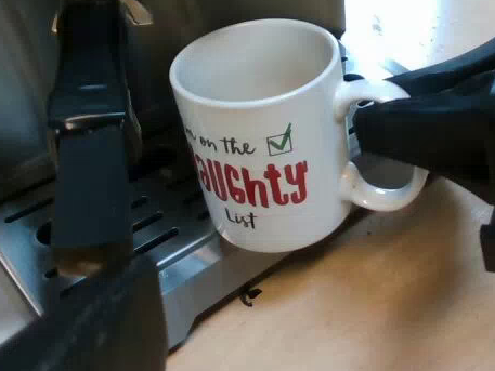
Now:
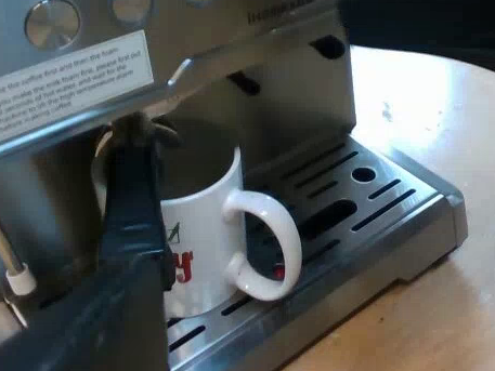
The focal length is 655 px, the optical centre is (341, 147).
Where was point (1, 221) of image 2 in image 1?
out of view
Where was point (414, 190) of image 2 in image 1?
hidden
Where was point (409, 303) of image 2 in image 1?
[399, 216]
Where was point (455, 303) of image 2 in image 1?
[447, 217]
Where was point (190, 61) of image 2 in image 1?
out of view
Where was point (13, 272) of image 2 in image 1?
out of view
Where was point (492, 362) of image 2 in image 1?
[485, 276]
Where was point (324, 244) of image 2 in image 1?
hidden
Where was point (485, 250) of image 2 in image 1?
hidden
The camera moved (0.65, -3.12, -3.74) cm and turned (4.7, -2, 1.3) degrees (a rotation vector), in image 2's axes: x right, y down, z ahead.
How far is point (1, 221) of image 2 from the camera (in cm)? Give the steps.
In image 1: out of view, so can't triangulate
Depth ≈ 35.9 cm
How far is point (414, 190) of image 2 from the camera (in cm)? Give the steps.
In image 1: hidden, so can't triangulate
Depth ≈ 49.4 cm
